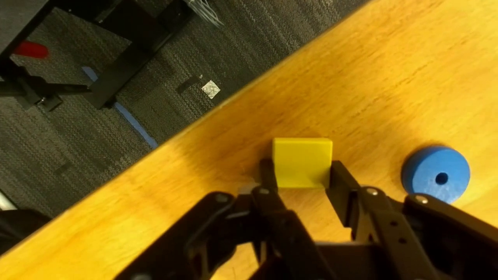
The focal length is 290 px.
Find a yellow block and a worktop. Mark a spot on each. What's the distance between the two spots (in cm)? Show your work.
Yellow block: pixel (302, 163), depth ≈ 15.6 cm
Worktop: pixel (179, 167), depth ≈ 16.6 cm
Gap in the image plane ≈ 7.0 cm
Depth gap = 16.6 − 15.6 = 1.0 cm
Distance = √(gap in the image plane² + depth gap²) = √(7.0² + 1.0²) = 7.1 cm
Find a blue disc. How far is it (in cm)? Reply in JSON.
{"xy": [432, 171], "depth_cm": 16.7}
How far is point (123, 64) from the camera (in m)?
0.927
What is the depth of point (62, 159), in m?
1.043
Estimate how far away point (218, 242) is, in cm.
11.8
